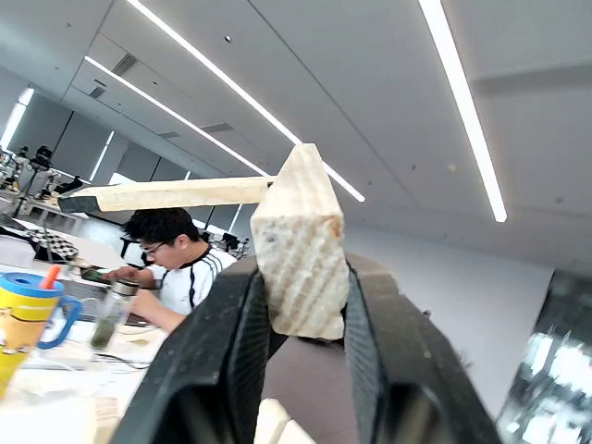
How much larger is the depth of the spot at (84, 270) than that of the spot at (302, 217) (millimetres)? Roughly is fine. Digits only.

1170

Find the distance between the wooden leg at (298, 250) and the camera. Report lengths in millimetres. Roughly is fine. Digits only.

78

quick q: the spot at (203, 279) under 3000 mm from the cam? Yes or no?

yes

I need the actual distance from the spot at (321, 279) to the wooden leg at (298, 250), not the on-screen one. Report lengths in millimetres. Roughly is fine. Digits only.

11

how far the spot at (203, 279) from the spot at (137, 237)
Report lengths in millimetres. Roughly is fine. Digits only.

288

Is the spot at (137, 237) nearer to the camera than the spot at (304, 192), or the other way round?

spot at (304, 192)

